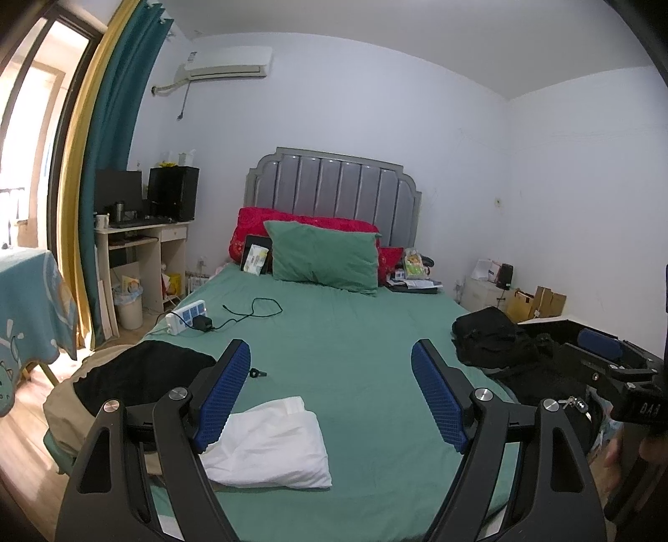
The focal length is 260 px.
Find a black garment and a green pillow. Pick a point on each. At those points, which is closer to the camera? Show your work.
Black garment: at (140, 375), depth ≈ 40.5 cm
Green pillow: at (332, 258), depth ≈ 145.4 cm
Depths: 40.5 < 145.4
Closer to the camera: black garment
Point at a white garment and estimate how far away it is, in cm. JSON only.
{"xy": [272, 445], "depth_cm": 36.9}
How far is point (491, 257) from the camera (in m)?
2.327
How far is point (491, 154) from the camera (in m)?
2.067
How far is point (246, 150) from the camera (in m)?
1.888
